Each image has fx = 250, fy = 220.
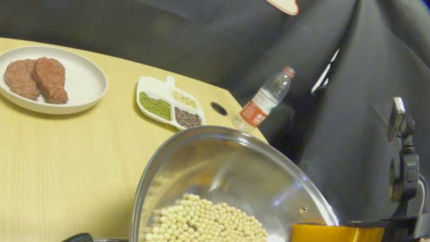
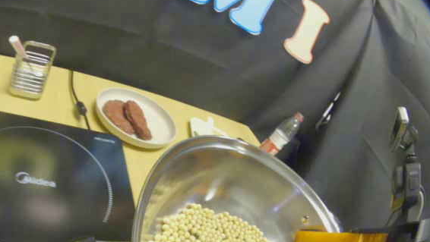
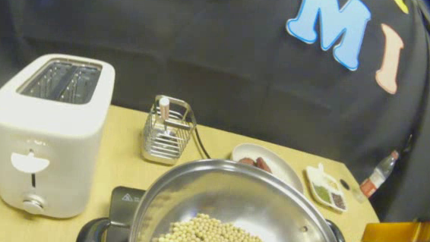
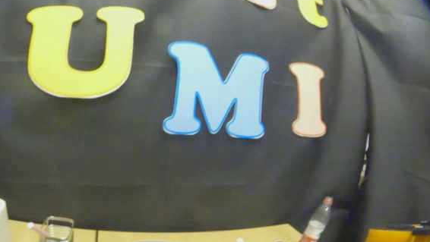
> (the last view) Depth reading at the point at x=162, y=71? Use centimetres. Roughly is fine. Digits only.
70
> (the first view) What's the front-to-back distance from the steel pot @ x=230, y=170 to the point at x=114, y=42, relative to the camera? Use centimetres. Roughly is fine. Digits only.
31
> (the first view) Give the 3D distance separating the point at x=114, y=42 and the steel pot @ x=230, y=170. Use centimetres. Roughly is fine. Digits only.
52
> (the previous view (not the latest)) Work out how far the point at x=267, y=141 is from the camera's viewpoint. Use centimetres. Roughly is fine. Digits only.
81
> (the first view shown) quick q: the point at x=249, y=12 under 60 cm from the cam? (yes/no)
No
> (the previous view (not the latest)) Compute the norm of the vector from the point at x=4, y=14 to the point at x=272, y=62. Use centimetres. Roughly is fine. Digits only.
68
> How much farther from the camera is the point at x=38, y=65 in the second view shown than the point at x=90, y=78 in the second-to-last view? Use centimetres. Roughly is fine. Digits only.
9
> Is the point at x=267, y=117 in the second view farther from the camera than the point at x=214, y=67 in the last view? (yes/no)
Yes
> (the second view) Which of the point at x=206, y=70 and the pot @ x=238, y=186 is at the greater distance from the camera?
point at x=206, y=70
